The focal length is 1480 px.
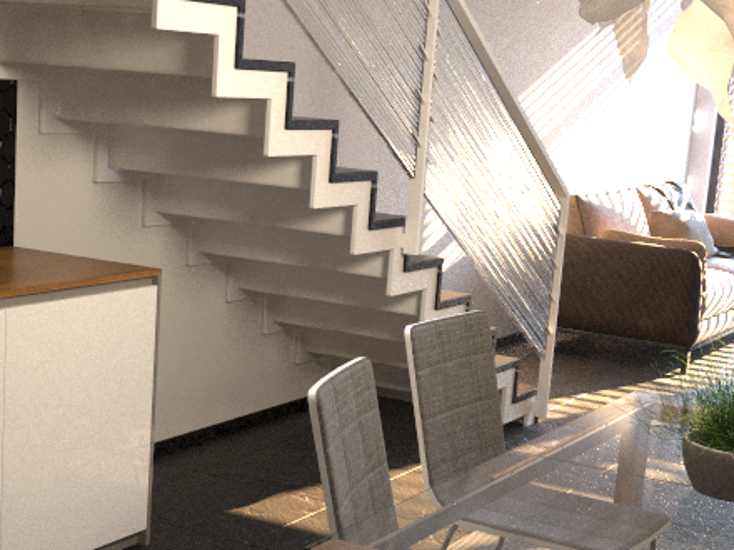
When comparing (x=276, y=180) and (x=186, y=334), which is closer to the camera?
(x=276, y=180)

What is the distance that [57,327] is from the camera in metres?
4.11

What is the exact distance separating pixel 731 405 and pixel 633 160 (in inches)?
290

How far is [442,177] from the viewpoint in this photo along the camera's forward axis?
5.42 m

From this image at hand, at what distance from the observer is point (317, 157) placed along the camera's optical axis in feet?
15.4

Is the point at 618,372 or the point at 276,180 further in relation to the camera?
the point at 618,372

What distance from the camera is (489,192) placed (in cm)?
581

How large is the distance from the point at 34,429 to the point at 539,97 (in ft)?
17.0

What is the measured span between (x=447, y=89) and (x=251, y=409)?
1.72 m

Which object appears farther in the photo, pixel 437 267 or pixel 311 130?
pixel 437 267

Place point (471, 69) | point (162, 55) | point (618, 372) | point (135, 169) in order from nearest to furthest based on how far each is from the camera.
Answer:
1. point (162, 55)
2. point (135, 169)
3. point (471, 69)
4. point (618, 372)

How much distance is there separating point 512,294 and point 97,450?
2.35m

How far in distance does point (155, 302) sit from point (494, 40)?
3.95m

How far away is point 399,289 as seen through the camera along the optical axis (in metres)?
5.34

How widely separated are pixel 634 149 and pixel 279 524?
600cm

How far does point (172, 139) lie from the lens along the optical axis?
5022mm

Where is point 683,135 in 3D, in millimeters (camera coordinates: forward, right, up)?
(11258, 2353, 1028)

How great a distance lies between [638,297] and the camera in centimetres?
826

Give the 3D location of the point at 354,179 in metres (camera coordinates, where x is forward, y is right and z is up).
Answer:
(4.92, -0.04, 0.31)

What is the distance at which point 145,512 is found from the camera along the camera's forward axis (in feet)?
15.1

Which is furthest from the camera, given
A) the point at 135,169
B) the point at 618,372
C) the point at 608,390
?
the point at 618,372

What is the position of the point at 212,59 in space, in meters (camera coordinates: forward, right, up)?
(4.16, -0.43, 0.60)

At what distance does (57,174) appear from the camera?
4.97 m
